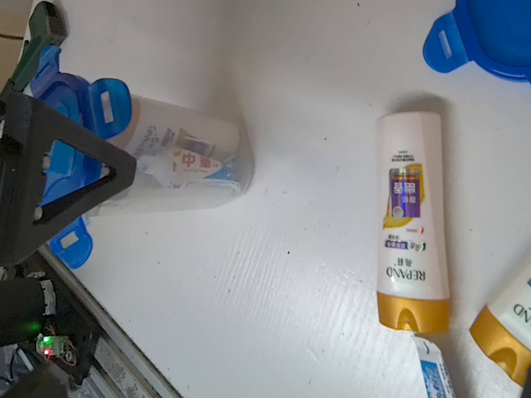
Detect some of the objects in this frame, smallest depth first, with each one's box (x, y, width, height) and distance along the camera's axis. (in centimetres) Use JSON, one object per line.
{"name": "white bottle", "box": [377, 112, 73, 223], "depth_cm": 25.7}
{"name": "blue plastic lid", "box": [30, 48, 102, 220], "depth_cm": 26.9}
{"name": "plastic container", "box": [29, 48, 222, 220], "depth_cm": 31.0}
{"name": "green plastic object", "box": [7, 0, 61, 92], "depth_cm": 55.8}

